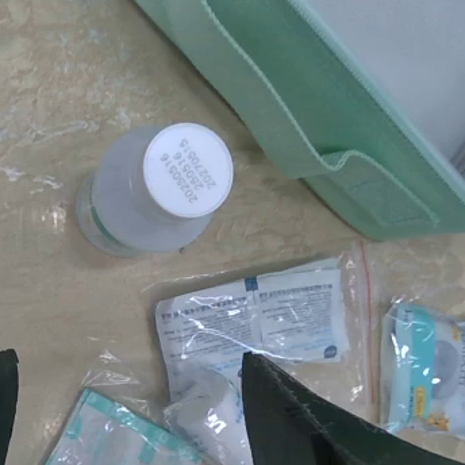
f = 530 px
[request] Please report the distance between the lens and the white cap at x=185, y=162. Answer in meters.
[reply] 0.156 meters
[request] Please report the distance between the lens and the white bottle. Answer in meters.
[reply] 0.154 meters
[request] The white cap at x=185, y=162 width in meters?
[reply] 0.027 meters
